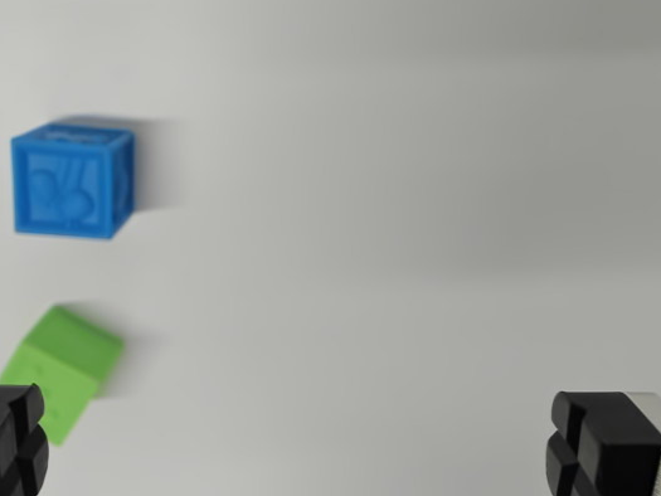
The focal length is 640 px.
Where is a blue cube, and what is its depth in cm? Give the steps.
Location: (72, 179)
Edges: (13, 181), (134, 181)
Span in the image = 134 - 13 = 121 px
Physical span: about 6.9 cm
Depth = focal length * physical span / span in the image = 640 * 6.9 / 121 = 36.5 cm
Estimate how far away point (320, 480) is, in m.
0.480
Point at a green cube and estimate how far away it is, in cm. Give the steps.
Location: (64, 369)
Edges: (19, 342), (95, 397)
Span in the image = sqrt((95 - 19)^2 + (397 - 342)^2) = 94 px
Physical span: about 5.6 cm
Depth = focal length * physical span / span in the image = 640 * 5.6 / 94 = 38.1 cm
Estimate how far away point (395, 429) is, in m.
0.468
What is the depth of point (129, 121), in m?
0.395
